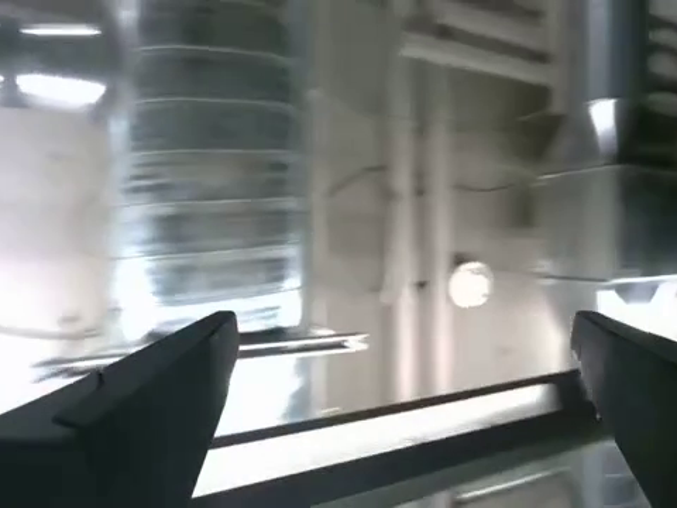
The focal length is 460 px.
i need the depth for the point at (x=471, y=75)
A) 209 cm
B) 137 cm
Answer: A
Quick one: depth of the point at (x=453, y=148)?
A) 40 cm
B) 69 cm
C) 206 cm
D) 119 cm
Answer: C
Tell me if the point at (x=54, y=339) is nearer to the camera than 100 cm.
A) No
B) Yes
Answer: A
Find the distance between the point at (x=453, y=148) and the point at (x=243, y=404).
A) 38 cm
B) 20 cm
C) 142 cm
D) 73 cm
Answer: C
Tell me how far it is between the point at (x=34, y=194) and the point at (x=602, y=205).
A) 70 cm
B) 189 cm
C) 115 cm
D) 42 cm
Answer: B
